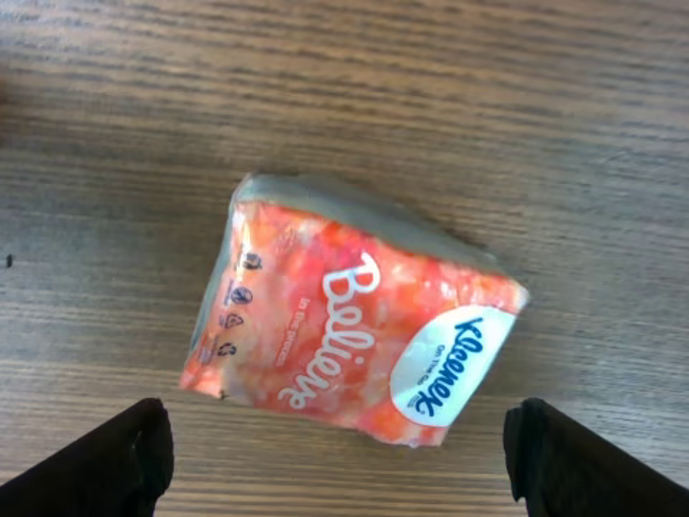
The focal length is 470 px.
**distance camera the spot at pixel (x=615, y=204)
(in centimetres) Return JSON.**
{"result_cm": 13.0}

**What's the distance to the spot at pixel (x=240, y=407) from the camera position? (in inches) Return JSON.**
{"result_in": 5.9}

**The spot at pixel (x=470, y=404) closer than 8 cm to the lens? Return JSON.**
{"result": false}

